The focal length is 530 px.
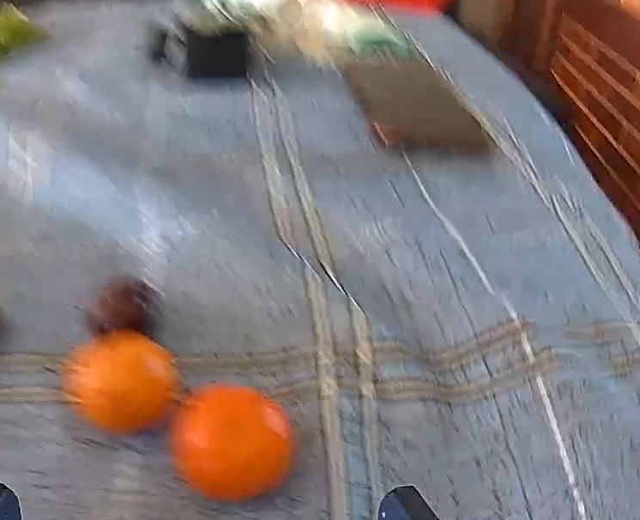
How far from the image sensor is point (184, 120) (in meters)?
0.341

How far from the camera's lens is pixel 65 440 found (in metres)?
0.162

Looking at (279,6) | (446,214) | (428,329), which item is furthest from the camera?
(279,6)

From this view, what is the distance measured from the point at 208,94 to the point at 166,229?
167 mm

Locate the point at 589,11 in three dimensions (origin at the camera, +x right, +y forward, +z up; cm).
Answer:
(62.5, 97.1, 56.4)

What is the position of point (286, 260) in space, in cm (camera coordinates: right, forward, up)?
(-1.5, 23.5, 0.0)

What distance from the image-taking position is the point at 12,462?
151 mm

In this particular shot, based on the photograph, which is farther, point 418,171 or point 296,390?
point 418,171

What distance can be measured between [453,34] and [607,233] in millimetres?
357

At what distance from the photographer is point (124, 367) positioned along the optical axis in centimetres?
15.8

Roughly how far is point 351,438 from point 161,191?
0.172 metres

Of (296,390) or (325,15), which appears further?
(325,15)

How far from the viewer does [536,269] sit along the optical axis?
0.776 ft

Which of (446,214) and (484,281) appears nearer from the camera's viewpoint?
(484,281)

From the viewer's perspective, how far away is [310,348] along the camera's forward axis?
0.655 feet

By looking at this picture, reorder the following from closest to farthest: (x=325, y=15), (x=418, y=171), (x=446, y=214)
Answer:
(x=446, y=214), (x=418, y=171), (x=325, y=15)

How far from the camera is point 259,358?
0.649ft

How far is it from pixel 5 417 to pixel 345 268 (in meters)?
0.154

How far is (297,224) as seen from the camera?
258mm

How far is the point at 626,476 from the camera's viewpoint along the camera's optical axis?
6.29 inches

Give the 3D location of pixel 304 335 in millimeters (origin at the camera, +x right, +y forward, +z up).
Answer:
(-6, 204, -29)

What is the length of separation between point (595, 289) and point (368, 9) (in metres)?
0.479

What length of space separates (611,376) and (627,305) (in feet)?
0.169
